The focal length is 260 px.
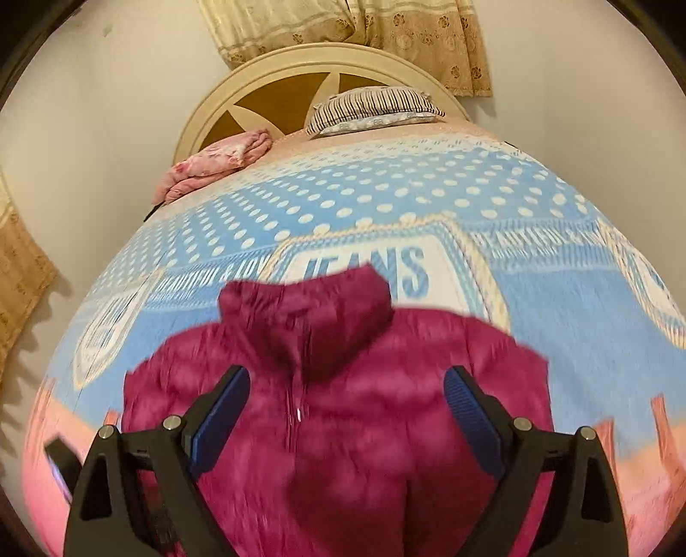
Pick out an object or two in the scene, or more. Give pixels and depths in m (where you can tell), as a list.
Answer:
- cream headboard [274, 72]
- jacket [343, 406]: 0.208 m
- bedspread [428, 205]: 0.426 m

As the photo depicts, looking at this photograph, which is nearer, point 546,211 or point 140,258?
point 546,211

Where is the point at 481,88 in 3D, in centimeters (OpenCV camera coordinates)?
(74.5, -114.8, 97.9)

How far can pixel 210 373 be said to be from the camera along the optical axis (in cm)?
24.1

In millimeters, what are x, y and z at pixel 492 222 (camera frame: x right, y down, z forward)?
(229, -118, 362)

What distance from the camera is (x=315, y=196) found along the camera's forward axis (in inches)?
21.33

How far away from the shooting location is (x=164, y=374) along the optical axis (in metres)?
0.254

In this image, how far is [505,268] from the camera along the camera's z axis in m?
0.292

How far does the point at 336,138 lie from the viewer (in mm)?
945

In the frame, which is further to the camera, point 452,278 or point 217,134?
point 217,134

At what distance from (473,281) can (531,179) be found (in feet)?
1.291

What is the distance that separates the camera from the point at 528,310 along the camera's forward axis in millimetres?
244

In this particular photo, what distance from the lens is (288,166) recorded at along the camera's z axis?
0.778 metres

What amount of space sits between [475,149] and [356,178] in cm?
38.0

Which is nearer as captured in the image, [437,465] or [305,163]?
[437,465]

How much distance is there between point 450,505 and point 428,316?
6.46 inches

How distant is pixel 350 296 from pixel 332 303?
17 millimetres

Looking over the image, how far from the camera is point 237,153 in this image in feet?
2.956
